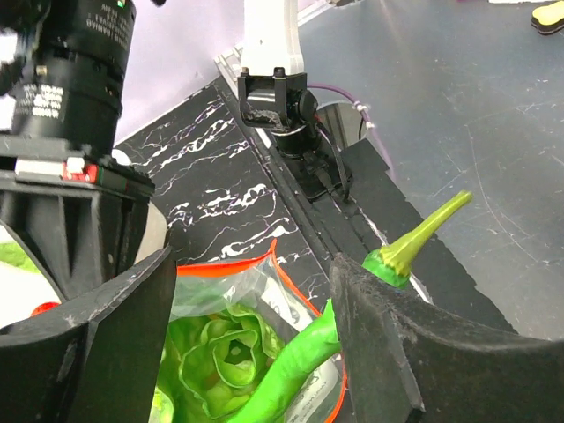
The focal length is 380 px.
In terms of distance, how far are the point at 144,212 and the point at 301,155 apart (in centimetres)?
34.0

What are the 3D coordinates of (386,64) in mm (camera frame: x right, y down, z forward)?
(162, -229, 607)

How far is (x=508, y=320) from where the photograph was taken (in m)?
0.39

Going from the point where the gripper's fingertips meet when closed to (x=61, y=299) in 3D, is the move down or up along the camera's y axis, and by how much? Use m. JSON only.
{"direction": "down", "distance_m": 0.028}

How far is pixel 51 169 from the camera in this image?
0.19 meters

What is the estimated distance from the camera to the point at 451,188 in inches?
18.83

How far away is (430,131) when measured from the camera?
525 mm

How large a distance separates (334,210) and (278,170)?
0.363ft

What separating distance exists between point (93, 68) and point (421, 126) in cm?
43.8

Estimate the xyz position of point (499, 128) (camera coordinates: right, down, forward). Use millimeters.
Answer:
(274, -105, 499)

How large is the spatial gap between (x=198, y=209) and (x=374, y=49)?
0.38 meters

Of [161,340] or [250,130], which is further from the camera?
[250,130]

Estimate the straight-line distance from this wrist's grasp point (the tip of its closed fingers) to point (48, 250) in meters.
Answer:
0.13

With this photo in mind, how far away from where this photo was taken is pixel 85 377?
72mm

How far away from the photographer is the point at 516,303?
1.310ft

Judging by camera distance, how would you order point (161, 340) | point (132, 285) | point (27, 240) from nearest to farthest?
1. point (132, 285)
2. point (161, 340)
3. point (27, 240)

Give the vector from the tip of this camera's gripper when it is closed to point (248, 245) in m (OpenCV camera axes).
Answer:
(-0.034, 0.026, 0.374)

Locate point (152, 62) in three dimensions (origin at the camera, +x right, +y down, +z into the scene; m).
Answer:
(-0.234, -0.270, 0.674)

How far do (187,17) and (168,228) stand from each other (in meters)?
0.37

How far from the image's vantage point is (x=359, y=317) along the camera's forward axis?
0.11 metres

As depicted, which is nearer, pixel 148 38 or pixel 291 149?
pixel 291 149

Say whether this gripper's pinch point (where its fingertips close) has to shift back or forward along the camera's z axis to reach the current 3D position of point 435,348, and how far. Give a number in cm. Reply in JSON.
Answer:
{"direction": "back", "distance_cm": 8.5}

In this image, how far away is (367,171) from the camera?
523 mm

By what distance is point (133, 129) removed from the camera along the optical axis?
720 millimetres

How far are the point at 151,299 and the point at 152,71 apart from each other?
0.67 m

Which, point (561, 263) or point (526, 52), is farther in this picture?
point (526, 52)

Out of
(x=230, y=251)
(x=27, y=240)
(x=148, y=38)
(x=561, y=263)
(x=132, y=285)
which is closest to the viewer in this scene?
(x=132, y=285)
